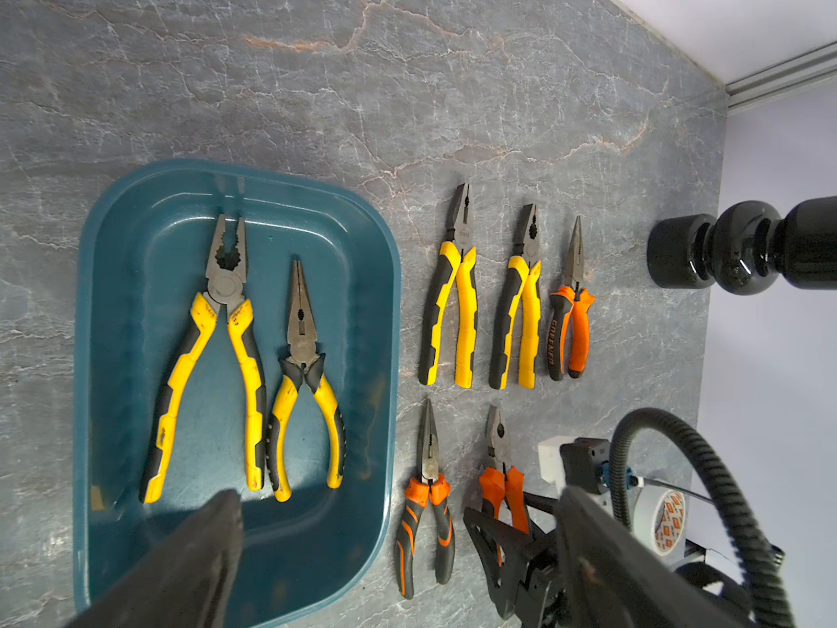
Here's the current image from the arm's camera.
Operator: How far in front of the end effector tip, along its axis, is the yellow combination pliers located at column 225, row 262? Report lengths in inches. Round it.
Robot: About 6 inches, forward only.
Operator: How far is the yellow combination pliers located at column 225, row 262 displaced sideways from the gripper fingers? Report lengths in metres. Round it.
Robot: Just about 0.11 metres left.
